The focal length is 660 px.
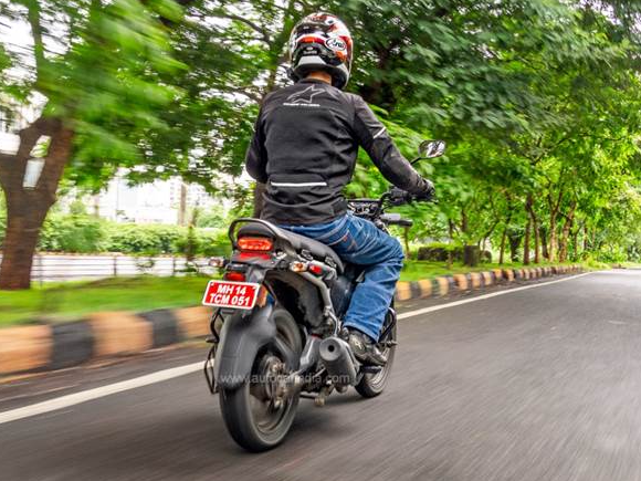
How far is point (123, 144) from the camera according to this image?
4.56 meters

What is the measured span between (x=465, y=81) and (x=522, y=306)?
3.30 meters

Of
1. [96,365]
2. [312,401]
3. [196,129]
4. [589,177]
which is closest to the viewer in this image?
[312,401]

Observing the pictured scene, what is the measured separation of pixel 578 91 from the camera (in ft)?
36.0

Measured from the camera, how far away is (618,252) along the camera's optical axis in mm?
51211

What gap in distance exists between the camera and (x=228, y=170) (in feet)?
29.1

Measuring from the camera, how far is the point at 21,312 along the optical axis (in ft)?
17.0

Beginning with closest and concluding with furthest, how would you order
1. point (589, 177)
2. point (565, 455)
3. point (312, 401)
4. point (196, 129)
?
point (565, 455) → point (312, 401) → point (196, 129) → point (589, 177)

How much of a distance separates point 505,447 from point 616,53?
28.2 ft

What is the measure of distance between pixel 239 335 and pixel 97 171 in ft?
15.6

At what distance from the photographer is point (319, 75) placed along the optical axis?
3398 millimetres

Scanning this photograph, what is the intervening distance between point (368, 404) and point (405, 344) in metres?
2.02

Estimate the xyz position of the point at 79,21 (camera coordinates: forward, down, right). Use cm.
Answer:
(392, -131, -144)

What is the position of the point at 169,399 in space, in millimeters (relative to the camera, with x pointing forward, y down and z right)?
(3747, 905, -858)

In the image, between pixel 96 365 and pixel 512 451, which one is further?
pixel 96 365

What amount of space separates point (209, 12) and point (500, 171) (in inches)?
267

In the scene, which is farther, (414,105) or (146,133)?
(414,105)

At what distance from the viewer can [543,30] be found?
847cm

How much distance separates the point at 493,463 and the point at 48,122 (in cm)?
514

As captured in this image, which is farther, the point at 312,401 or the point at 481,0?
the point at 481,0

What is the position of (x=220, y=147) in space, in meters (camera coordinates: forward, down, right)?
(8.43, -1.19, -1.28)

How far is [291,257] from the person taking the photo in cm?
299

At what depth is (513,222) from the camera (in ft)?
88.9
